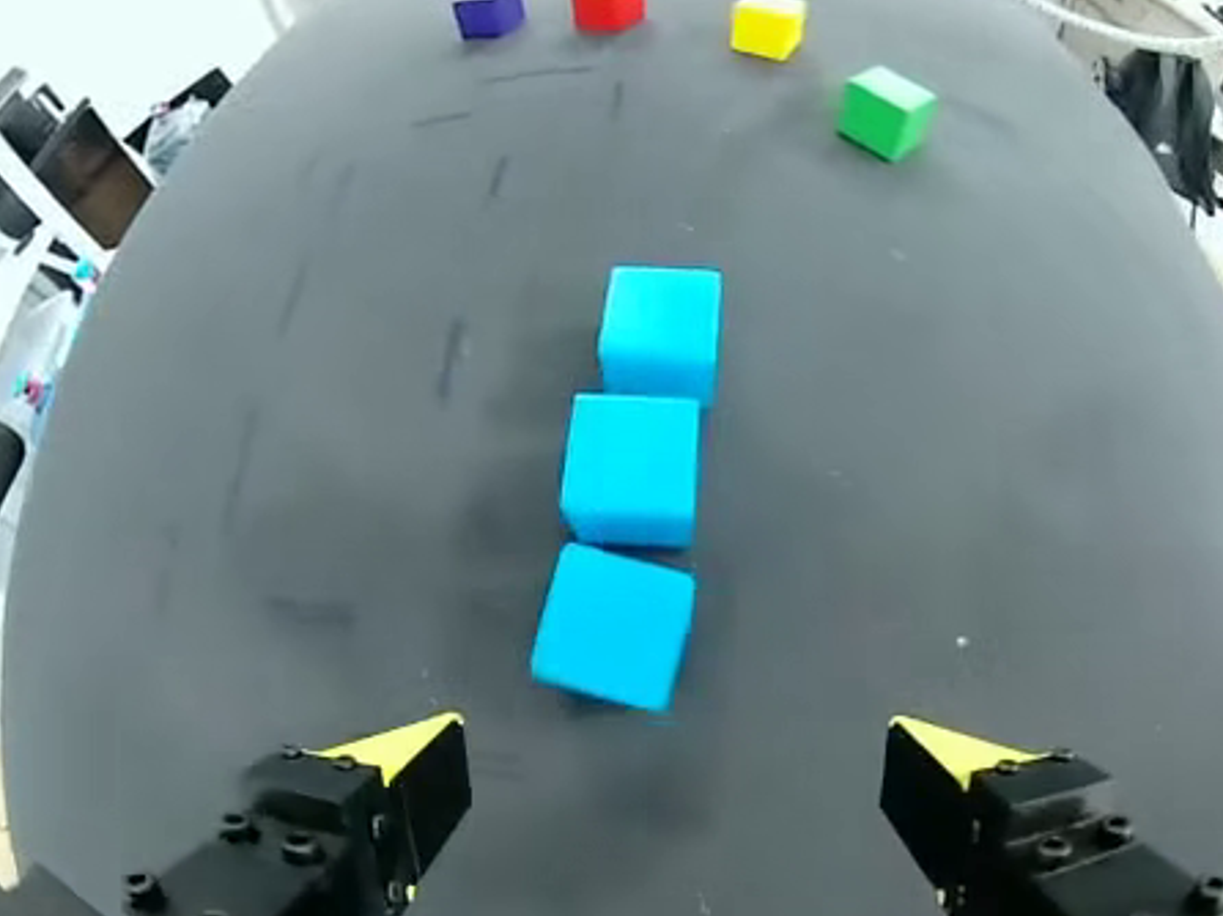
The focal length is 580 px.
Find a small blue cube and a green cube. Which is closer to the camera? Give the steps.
Small blue cube: pixel (632, 467), depth ~ 13.3 cm
Green cube: pixel (887, 111), depth ~ 18.2 cm
Comparison: 13.3 < 18.2
Answer: small blue cube
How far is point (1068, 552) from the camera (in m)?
0.155
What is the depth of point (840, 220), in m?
0.192
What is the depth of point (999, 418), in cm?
16.8
